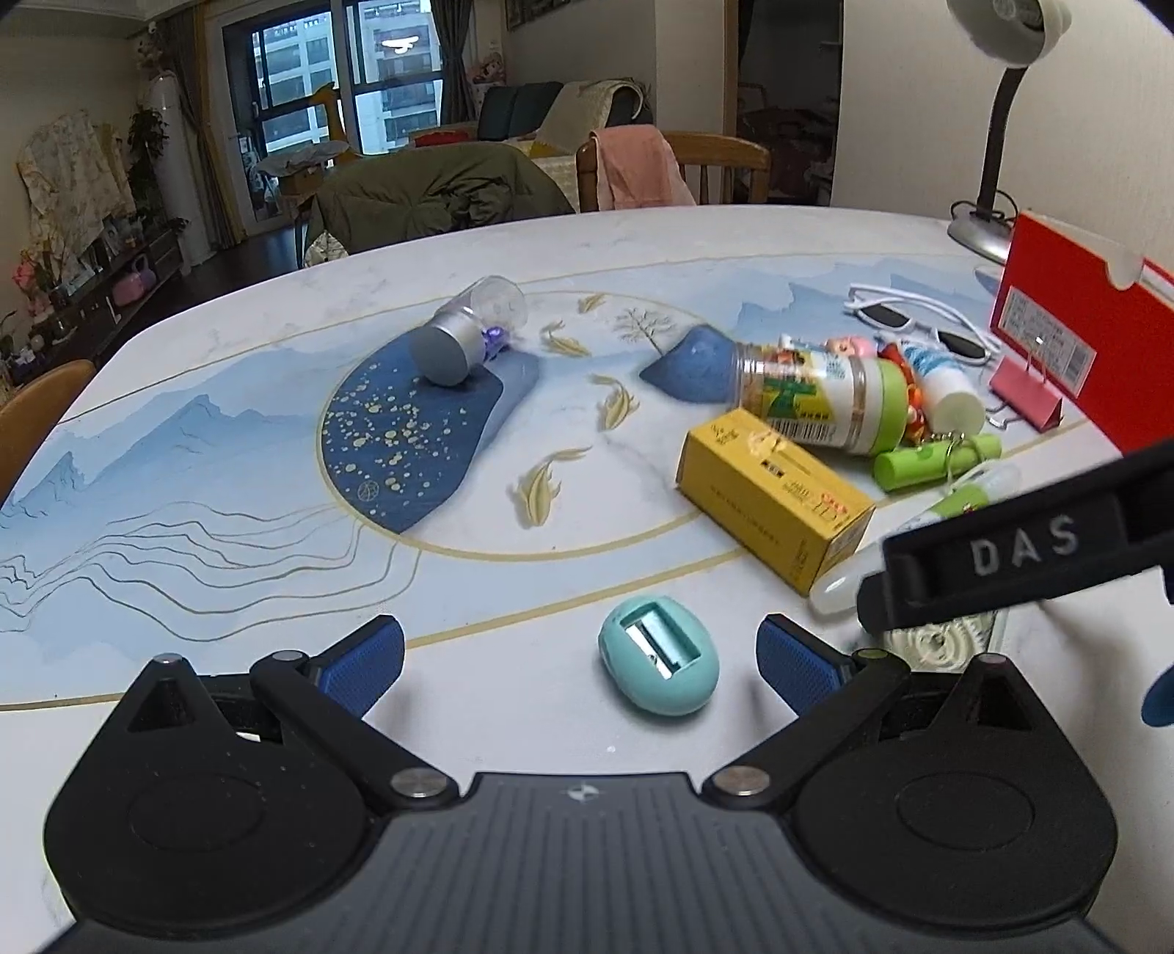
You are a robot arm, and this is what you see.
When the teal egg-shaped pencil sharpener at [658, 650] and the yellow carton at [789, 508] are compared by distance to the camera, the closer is the teal egg-shaped pencil sharpener.
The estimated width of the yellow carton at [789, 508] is 4 centimetres.
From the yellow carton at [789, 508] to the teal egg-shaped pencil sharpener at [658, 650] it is 7 centimetres.
